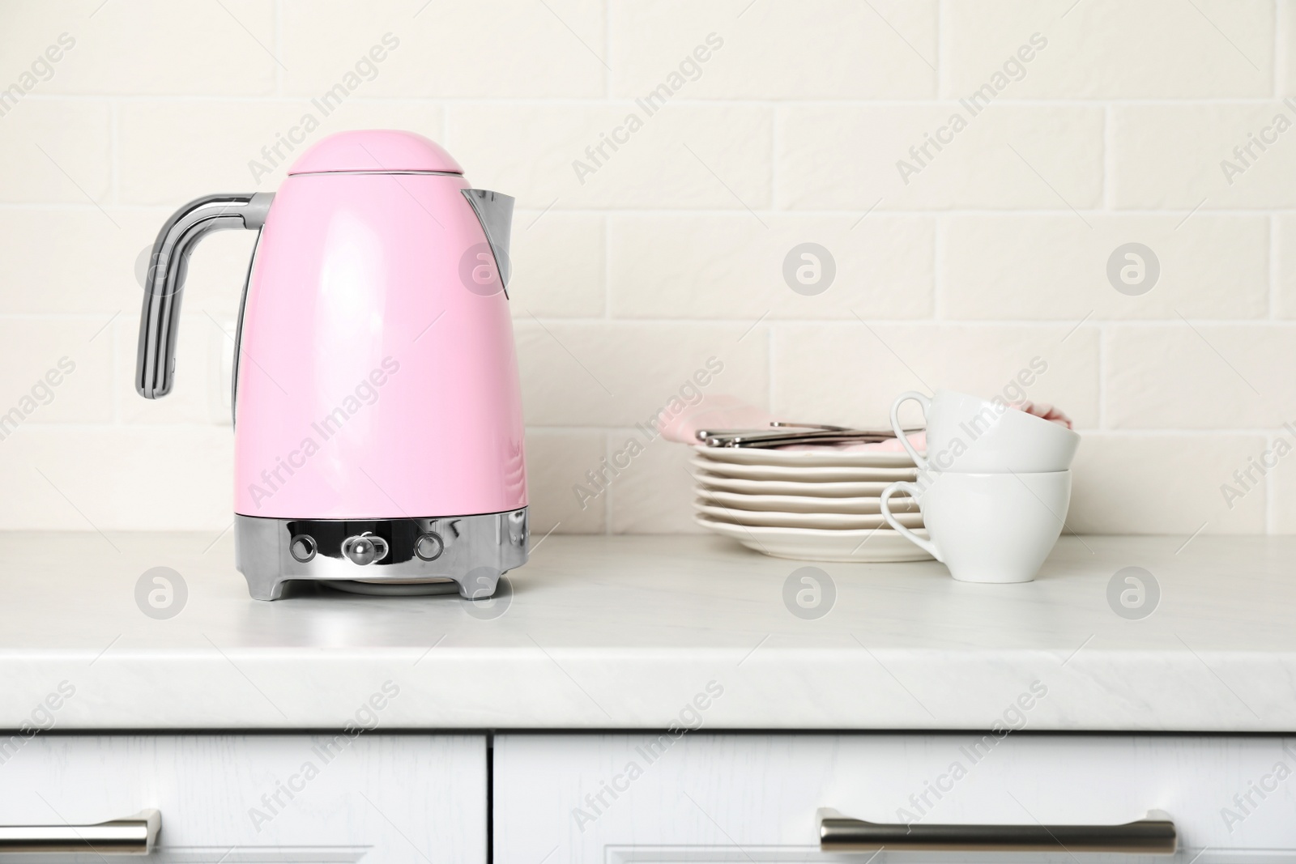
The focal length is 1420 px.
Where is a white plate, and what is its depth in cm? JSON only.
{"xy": [820, 542], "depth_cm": 84.6}
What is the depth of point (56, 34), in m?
0.965
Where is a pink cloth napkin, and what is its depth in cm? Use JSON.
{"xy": [762, 417], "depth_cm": 95.2}
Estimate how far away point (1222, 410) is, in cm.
98.1
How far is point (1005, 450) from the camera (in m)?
0.758
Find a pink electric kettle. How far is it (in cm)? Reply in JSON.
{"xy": [364, 372], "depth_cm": 70.5}
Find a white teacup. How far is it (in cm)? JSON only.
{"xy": [985, 436], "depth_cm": 75.8}
